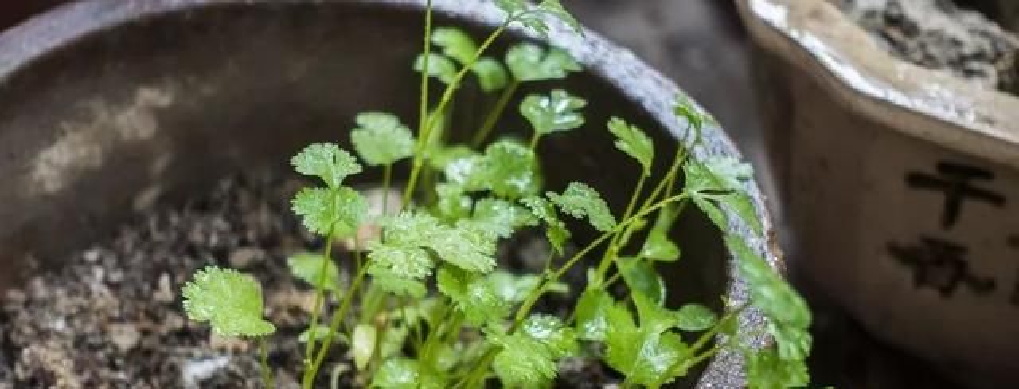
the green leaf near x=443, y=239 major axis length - 2.3 cm
